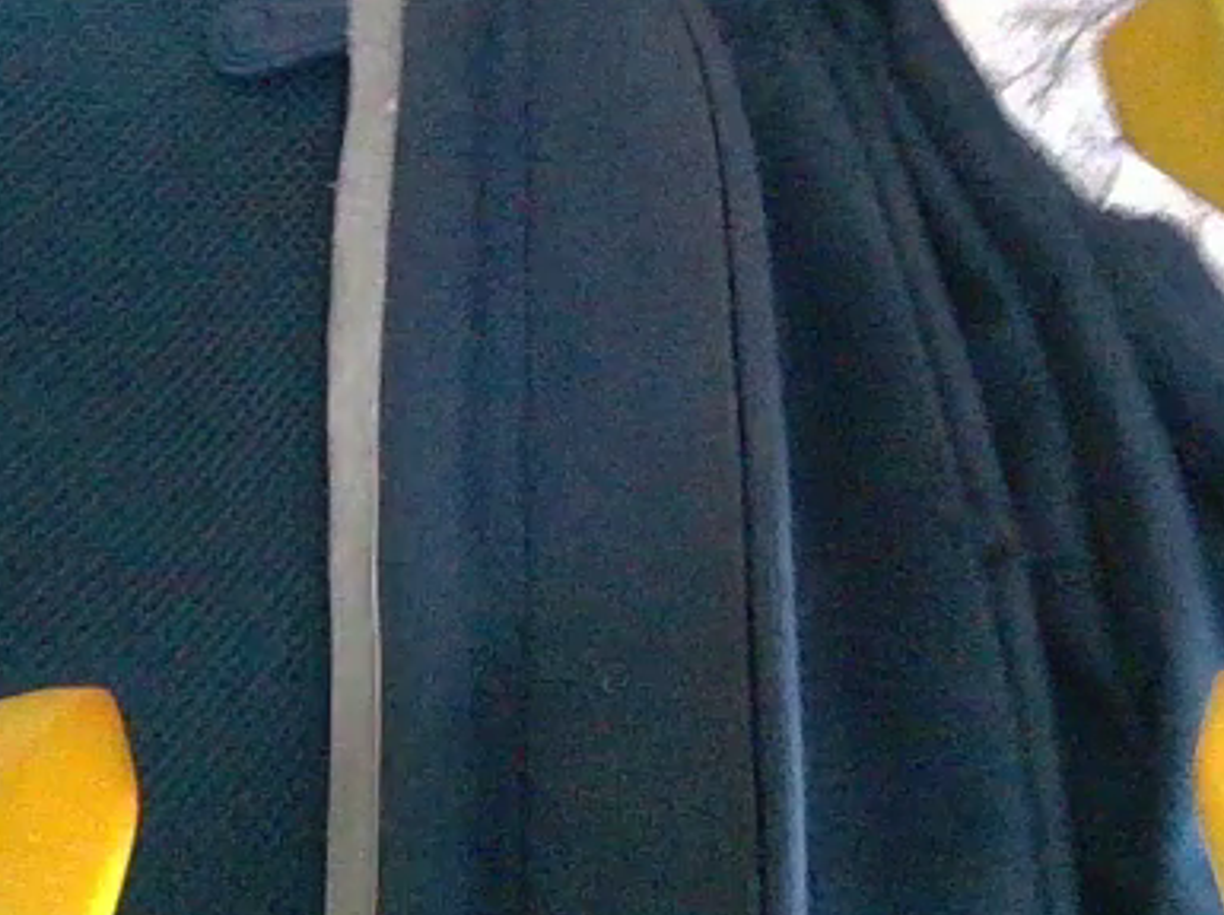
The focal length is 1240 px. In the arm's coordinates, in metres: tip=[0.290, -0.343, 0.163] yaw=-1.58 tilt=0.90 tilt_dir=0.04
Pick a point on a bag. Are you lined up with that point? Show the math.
Bag: at (383, 274)
Where the gripper would land if lowered vertically: (690, 789)
Offset right in the image ≈ -0.038 m
Offset up in the image ≈ 0.062 m
Image right, in the arm's axes = (cos(yaw), sin(yaw)) = (cos(-1.58), sin(-1.58)) = (-0.009, -1.000)
Image up, in the arm's axes = (-sin(yaw), cos(yaw)) = (1.000, -0.009)
Move = offset right * image right + offset up * image up = -0.038 * (-0.009, -1.000) + 0.062 * (1.000, -0.009) = (0.062, 0.037) m
New position = tip + move = (0.290, -0.343) + (0.062, 0.037) = (0.352, -0.306) m
Length of the move = sqrt(0.062^2 + 0.037^2) = 0.072 m
Lined up (within 0.02 m)? 0.072 >= 0.02, so no
